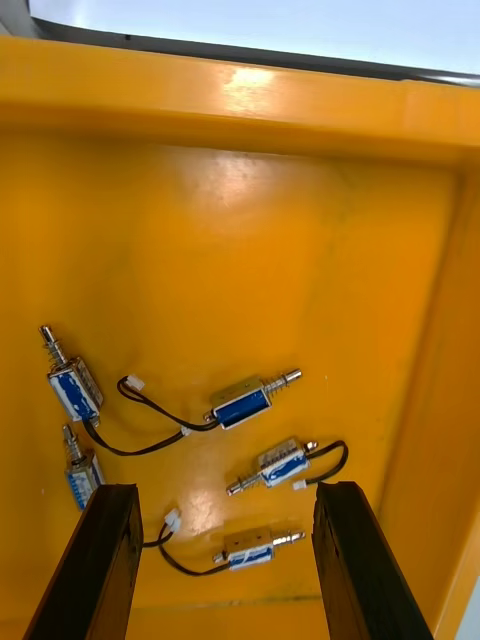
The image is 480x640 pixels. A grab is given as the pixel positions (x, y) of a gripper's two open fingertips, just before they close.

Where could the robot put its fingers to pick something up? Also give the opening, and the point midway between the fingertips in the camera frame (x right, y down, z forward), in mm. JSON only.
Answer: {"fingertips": [[228, 511], [242, 578]], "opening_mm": 62, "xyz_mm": [3, 155, 256]}

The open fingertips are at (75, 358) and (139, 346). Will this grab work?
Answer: No

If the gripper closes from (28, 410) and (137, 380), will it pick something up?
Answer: Yes

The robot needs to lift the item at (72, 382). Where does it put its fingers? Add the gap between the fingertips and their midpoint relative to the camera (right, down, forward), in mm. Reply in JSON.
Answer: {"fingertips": [[32, 379], [104, 357]], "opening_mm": 39, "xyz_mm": [-83, 30, 202]}

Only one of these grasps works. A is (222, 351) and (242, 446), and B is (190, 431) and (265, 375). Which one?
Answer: A

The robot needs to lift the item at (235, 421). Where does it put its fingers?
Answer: [[221, 371], [238, 431]]

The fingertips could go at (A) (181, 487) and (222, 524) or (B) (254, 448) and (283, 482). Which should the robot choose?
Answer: B

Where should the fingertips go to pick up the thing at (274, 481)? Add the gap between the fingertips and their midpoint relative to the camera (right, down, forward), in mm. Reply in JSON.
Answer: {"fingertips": [[270, 433], [293, 481]], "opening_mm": 41, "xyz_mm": [32, 90, 239]}

